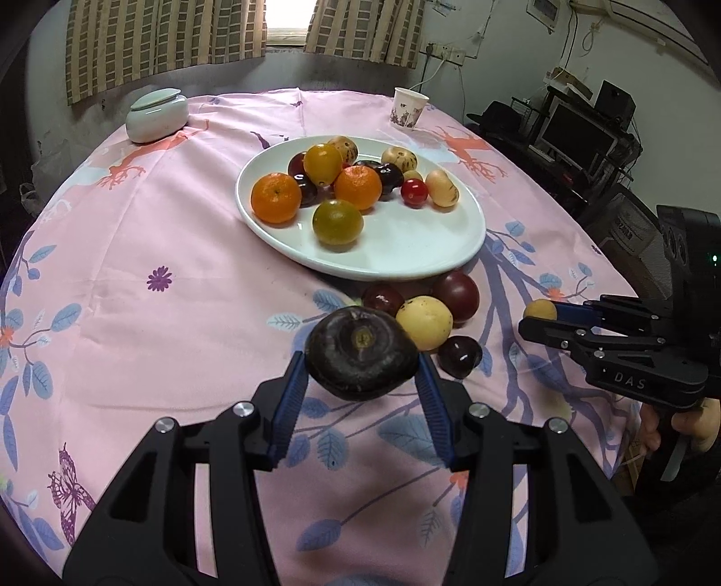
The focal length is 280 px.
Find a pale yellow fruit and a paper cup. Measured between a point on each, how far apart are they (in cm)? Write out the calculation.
Pale yellow fruit: pixel (426, 320), depth ≈ 16.8 cm
Paper cup: pixel (409, 104), depth ≈ 45.0 cm
Gap in the image plane ≈ 37.8 cm
Depth gap = 45.0 - 16.8 = 28.2 cm
Total distance = √(gap in the image plane² + depth gap²) = √(37.8² + 28.2²) = 47.2 cm
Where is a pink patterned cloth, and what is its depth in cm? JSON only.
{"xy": [143, 304], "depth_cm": 16.8}
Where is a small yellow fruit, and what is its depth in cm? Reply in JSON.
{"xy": [541, 308], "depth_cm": 17.8}
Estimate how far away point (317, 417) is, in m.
0.148
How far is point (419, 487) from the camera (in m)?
0.124
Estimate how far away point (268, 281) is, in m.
0.204
